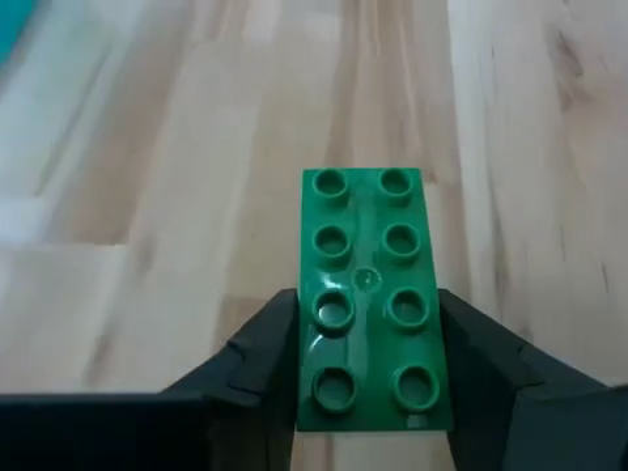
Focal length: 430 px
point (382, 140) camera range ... 6.9 inches.
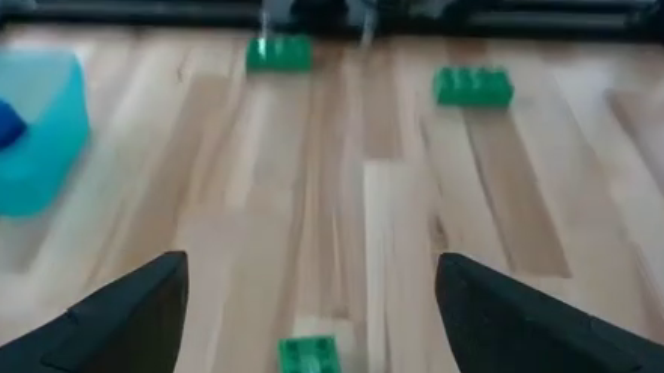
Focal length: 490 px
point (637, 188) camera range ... 15.2 inches.
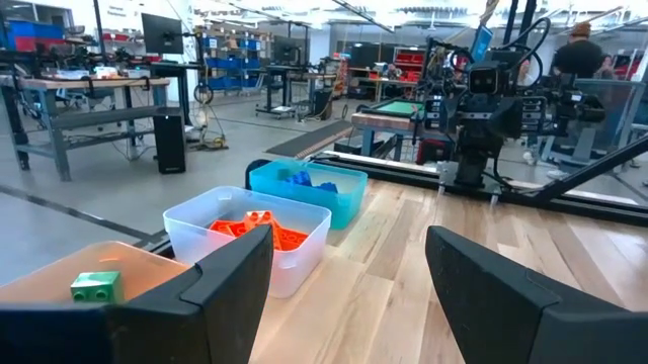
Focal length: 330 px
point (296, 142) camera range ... 176.5 inches.
